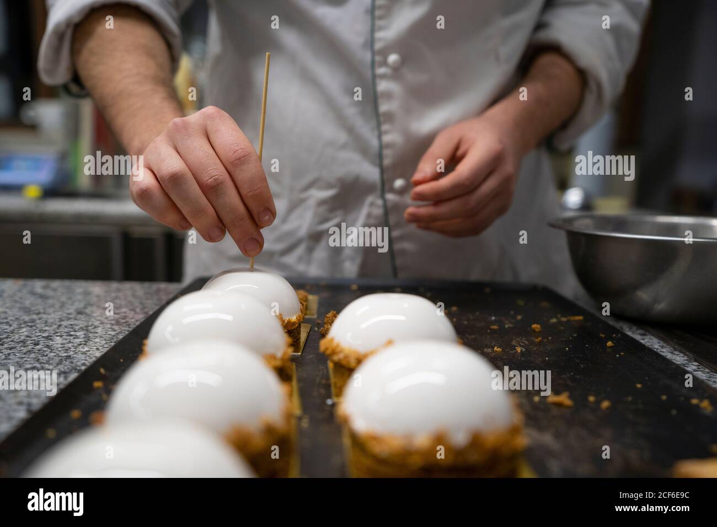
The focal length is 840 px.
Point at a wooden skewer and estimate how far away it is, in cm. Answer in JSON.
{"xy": [264, 118], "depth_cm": 70.0}
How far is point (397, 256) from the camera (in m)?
0.863
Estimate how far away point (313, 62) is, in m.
0.831
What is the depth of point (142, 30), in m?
0.791
